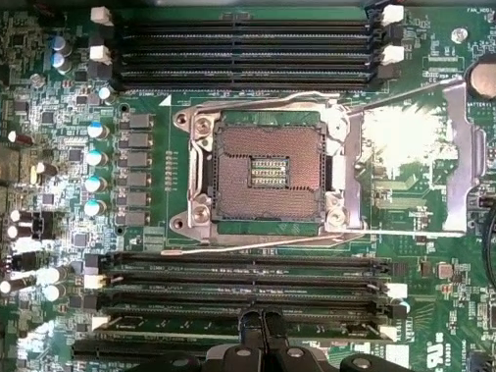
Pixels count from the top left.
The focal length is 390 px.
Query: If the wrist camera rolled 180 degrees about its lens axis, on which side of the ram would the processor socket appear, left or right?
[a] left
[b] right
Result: a
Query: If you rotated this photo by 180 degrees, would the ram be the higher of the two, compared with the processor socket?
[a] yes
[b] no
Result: a
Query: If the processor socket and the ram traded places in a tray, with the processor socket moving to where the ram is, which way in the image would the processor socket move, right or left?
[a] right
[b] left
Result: b
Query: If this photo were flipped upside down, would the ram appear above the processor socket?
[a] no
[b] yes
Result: b
